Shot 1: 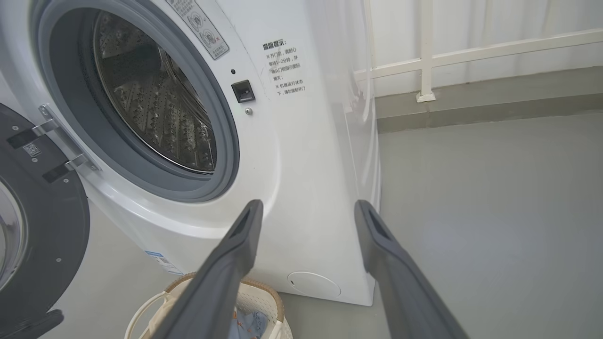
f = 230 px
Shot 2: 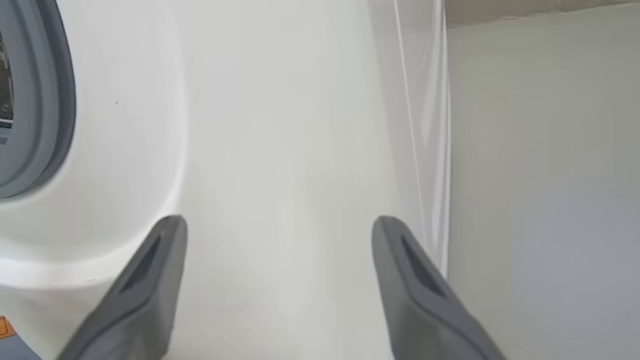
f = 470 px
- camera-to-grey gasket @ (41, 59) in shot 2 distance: 192 mm
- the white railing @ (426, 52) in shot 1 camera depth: 808 mm
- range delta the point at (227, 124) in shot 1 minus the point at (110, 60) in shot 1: -160 mm
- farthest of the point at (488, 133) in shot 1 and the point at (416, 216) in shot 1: the point at (488, 133) in shot 1
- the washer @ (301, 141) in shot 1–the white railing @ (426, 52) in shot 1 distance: 820 mm
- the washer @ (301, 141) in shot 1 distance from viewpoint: 237 mm
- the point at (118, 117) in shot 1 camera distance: 429 mm
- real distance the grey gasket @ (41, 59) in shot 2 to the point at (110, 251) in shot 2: 148 mm
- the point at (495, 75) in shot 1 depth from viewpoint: 880 mm
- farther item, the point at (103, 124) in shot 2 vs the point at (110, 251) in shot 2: the point at (110, 251) in shot 2
